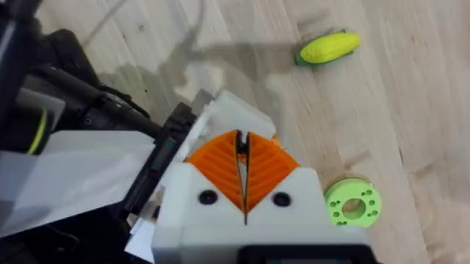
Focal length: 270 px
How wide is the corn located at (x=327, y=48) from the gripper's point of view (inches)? 1.4 inches.
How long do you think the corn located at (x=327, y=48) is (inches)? 3.6 inches.
